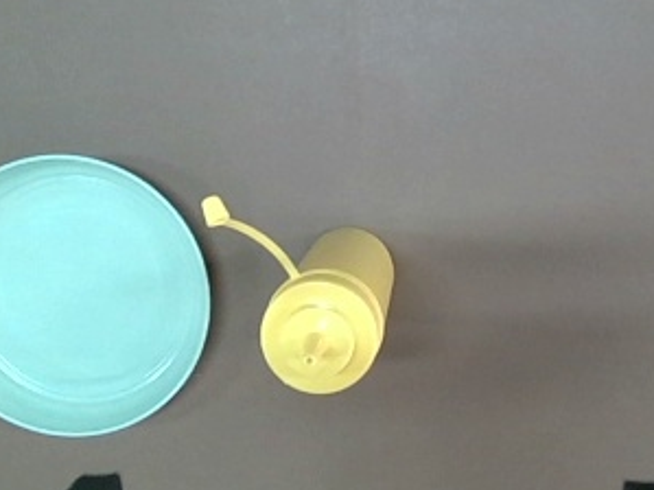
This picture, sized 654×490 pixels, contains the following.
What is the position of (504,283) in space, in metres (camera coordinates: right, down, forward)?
(0.126, 0.027, 0.592)

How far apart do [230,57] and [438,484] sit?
340 millimetres

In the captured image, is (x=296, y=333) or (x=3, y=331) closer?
(x=296, y=333)

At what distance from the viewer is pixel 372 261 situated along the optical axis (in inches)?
21.52

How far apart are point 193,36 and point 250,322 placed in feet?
0.672

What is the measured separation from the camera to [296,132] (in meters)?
0.592

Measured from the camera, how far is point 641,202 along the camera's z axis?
0.569 meters

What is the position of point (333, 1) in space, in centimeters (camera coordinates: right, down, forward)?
(0.5, -16.7, 57.3)

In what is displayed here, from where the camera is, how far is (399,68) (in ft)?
1.887

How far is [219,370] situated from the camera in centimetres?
63.1

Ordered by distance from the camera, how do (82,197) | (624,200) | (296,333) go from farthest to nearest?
(82,197) > (624,200) > (296,333)

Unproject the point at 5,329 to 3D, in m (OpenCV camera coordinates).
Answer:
(-0.224, 0.058, 0.635)

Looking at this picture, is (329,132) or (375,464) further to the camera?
(375,464)

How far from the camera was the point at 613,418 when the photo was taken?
600mm

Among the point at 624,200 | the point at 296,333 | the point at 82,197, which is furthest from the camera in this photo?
the point at 82,197

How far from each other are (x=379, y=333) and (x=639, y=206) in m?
0.238

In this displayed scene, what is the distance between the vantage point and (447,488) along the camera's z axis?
62.6 cm

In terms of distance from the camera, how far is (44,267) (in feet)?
2.048

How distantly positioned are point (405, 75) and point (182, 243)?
193mm

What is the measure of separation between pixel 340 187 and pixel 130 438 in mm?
243

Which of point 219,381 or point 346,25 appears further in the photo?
point 219,381

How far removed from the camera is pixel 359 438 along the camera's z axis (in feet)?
2.058

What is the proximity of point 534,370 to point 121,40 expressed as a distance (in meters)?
0.371
